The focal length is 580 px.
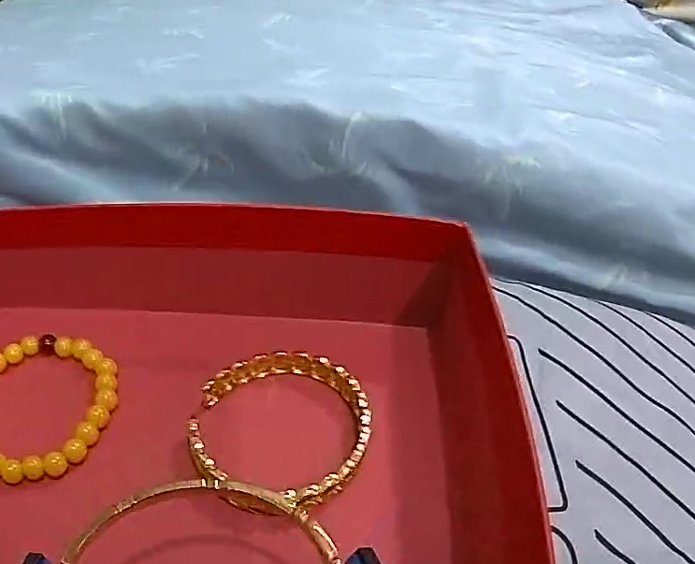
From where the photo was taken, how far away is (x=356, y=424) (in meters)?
0.181

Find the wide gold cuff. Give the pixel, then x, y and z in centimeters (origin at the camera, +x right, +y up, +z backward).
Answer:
(282, 429), at (-2.0, -4.6, -17.7)

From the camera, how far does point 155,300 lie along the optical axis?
0.210 meters

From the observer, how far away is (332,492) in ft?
0.517

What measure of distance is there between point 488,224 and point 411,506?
200 mm

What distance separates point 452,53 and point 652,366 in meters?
0.297

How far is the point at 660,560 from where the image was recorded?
0.502 ft

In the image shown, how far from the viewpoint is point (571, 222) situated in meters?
0.313

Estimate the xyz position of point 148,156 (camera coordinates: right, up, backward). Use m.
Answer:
(-0.112, 0.077, -0.323)

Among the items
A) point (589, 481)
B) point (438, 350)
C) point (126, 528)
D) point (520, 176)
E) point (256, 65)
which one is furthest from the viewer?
point (256, 65)

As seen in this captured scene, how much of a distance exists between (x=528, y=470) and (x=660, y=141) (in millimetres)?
348

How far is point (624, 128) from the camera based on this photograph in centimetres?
37.1

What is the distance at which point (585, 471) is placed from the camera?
178mm

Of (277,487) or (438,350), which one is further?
(438,350)

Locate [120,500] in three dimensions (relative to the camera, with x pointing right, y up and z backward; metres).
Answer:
(-0.065, -0.062, -0.149)

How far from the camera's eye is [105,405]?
0.561 ft

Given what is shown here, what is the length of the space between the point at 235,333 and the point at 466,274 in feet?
0.278

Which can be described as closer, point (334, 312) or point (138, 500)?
point (138, 500)
